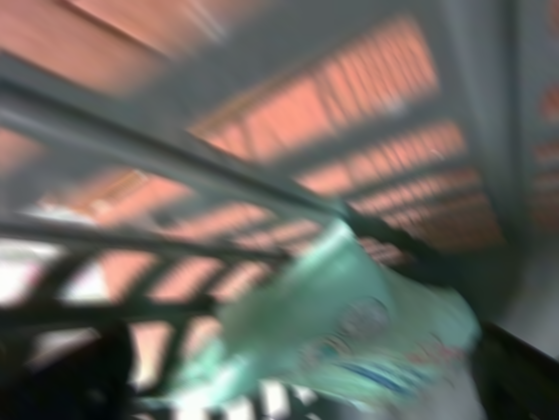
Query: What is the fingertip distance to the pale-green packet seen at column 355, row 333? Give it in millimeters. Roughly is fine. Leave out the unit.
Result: 18
